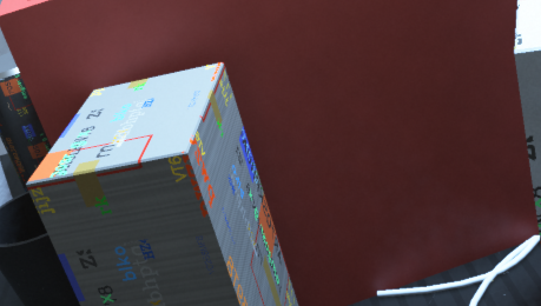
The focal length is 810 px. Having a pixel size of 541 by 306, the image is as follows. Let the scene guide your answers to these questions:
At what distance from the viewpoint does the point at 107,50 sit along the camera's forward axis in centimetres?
38.7

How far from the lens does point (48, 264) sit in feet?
1.528

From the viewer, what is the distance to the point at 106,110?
36.2 centimetres

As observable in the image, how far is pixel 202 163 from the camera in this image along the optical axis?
0.316 metres

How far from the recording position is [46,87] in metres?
0.388

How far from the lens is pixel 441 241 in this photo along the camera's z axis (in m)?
0.472

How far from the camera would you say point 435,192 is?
1.501ft
